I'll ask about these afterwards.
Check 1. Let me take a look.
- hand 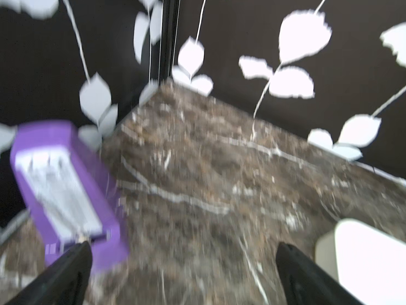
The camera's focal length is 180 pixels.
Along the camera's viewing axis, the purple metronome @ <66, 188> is 0.145 metres out.
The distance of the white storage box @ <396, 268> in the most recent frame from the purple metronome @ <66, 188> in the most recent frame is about 0.519 metres.
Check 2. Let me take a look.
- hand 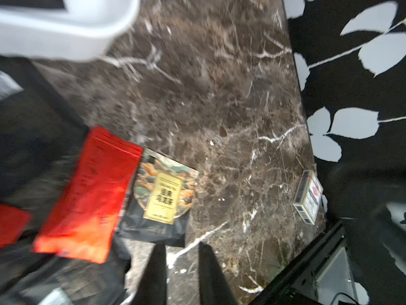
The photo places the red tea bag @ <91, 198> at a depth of 0.157 metres.
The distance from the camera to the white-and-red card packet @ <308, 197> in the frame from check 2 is 0.401 metres.
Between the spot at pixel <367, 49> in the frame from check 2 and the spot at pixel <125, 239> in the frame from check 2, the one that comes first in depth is the spot at pixel <125, 239> in the frame from check 2.
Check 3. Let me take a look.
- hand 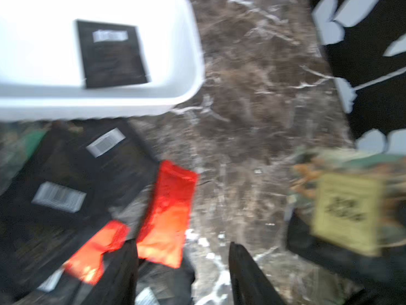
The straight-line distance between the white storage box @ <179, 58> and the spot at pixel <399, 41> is 0.549 metres.
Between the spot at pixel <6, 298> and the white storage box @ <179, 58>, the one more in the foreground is the spot at pixel <6, 298>.
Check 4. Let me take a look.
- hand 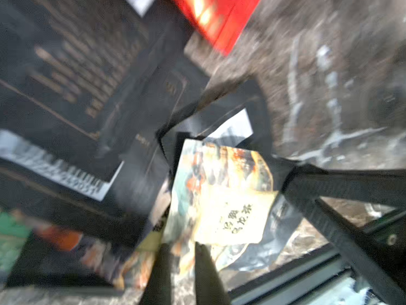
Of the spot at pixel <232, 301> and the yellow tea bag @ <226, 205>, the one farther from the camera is the yellow tea bag @ <226, 205>.
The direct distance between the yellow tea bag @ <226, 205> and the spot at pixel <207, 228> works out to 0.015 metres.
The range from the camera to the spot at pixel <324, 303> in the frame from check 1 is 0.069 metres.
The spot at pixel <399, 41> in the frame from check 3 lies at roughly 0.460 metres from the camera.
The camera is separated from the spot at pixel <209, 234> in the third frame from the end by 0.256 metres.
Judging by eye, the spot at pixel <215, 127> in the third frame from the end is 0.284 metres from the camera.
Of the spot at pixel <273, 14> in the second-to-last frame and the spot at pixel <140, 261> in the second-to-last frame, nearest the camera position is the spot at pixel <140, 261> in the second-to-last frame.
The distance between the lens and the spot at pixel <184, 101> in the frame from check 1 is 0.509 metres.
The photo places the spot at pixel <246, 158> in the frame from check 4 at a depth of 0.104 metres.
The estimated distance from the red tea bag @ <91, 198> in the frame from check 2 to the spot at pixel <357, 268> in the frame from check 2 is 0.689 metres.
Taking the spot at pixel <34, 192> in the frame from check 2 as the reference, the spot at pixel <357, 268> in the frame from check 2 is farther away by 0.396 metres.
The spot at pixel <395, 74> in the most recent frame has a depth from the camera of 0.221 metres.
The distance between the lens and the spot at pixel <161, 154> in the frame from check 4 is 0.086 metres.
